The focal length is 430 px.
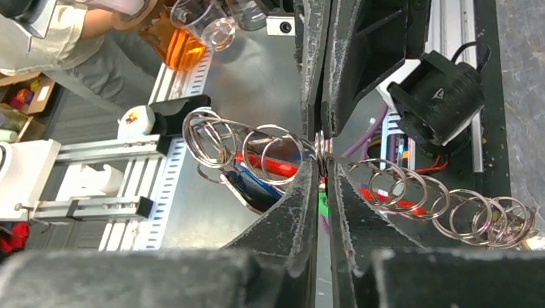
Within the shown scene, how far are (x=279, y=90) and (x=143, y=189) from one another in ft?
0.92

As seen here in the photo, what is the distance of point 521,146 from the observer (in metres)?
0.48

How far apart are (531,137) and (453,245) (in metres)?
0.16

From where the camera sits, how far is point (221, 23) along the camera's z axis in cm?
79.4

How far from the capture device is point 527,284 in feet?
0.10

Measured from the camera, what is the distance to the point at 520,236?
0.42 meters

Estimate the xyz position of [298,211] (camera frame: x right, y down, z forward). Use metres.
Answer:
(0.006, 0.013, 0.100)

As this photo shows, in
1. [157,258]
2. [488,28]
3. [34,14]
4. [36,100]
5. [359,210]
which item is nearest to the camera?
[157,258]

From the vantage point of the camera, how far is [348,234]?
3.35 inches

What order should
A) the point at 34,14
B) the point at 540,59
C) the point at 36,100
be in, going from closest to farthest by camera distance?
the point at 34,14 → the point at 540,59 → the point at 36,100

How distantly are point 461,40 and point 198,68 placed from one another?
47.6 centimetres

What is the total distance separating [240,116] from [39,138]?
2.14 m

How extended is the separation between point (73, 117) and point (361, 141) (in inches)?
86.87

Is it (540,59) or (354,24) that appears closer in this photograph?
(354,24)

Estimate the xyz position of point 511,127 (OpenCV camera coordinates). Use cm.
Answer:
(29.1, -3.1, 49.0)

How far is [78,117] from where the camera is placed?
2416 mm

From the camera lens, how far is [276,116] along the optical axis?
0.68 m

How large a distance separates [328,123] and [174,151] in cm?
64.5

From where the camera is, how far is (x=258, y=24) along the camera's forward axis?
31.10 inches

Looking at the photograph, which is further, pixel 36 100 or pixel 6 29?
pixel 36 100

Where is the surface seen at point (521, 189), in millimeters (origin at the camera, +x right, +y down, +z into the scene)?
(283, 41, 460)

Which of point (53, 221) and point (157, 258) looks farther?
point (53, 221)

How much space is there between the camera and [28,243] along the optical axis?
7.277 feet
